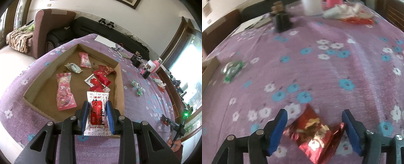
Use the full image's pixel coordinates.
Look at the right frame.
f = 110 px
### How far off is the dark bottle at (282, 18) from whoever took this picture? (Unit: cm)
Around 28.3 cm.

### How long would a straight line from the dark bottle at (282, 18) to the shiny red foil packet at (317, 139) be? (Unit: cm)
Around 32.3 cm.

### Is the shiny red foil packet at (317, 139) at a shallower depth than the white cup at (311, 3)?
Yep.

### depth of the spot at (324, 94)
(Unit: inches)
Around 5.8 in.

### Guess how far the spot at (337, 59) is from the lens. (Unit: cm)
Around 18.6 cm.

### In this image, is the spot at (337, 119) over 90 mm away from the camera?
Yep.

